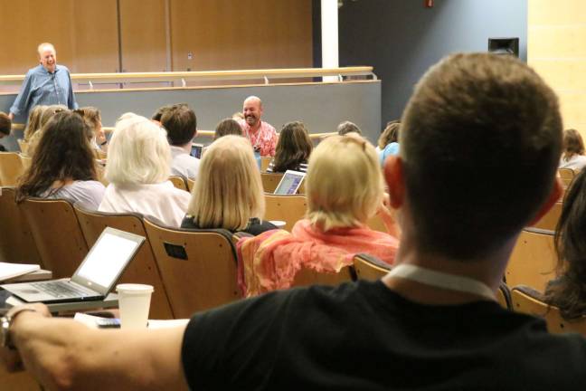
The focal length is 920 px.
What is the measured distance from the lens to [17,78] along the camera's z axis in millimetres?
10328

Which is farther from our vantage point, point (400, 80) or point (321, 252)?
point (400, 80)

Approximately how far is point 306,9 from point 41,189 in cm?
1343

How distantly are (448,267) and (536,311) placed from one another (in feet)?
4.65

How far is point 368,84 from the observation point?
13875mm

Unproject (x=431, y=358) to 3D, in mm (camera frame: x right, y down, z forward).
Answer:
(151, 178, 1009)

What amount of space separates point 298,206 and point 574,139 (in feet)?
12.7

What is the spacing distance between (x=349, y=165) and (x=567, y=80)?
11513mm

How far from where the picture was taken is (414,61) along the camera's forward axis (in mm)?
16297

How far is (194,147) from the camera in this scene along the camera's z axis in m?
7.43

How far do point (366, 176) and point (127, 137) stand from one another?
1.67 m

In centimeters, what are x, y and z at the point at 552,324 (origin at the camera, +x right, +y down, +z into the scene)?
(67, 33, 240)

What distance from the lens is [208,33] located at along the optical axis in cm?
1605

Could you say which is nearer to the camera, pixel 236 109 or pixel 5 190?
pixel 5 190

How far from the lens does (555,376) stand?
3.29 feet

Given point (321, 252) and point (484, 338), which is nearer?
point (484, 338)

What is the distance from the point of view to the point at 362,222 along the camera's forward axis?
3.23 meters

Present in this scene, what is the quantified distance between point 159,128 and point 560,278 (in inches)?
101

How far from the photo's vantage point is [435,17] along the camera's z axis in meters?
16.0

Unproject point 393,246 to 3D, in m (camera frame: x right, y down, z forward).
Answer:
(0.35, 0.18, 3.24)

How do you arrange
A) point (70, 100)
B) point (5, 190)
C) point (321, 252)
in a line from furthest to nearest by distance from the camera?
point (70, 100)
point (5, 190)
point (321, 252)

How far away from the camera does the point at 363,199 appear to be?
317 centimetres

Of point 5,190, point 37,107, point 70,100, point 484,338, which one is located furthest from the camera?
point 70,100
